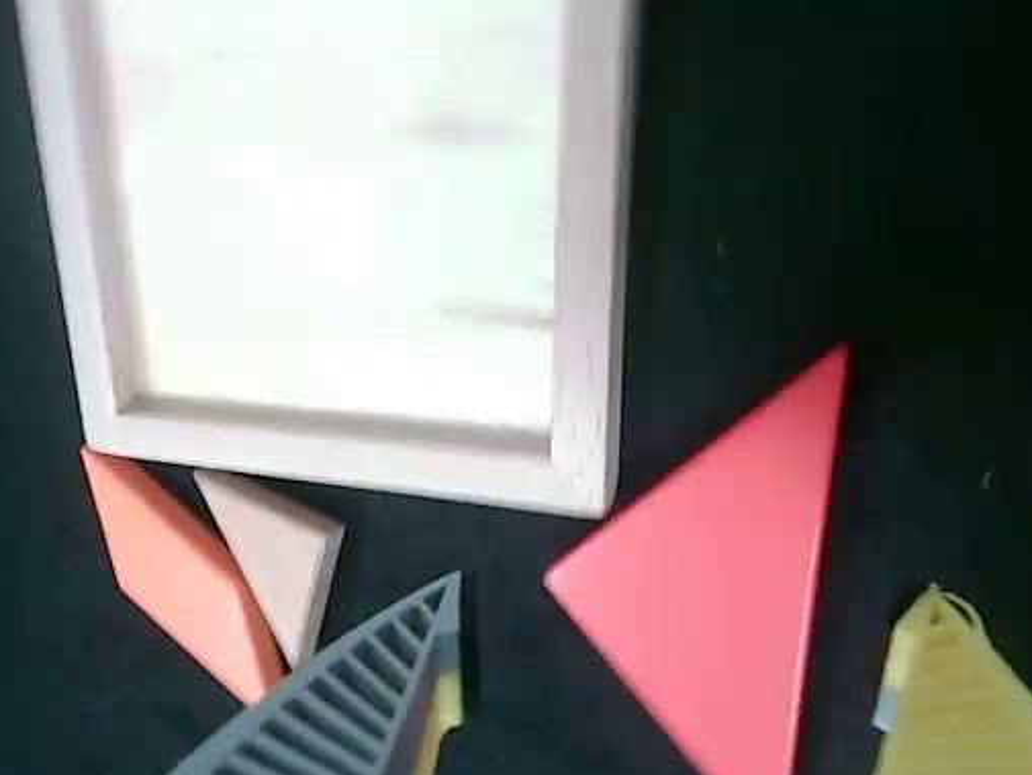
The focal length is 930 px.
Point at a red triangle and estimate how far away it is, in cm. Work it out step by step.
Pixel: (689, 589)
Edges: (554, 567), (813, 600)
Size in pixels = sqrt((813 - 554)^2 + (600 - 567)^2) = 261 px
True size: about 4.7 cm
Distance = focal length * true size / size in pixels = 930 * 4.7 / 261 = 16.7 cm
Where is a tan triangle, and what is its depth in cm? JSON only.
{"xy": [285, 542], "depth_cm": 19.5}
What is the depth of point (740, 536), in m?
0.161
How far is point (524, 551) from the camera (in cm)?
18.5
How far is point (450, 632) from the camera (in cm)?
11.3
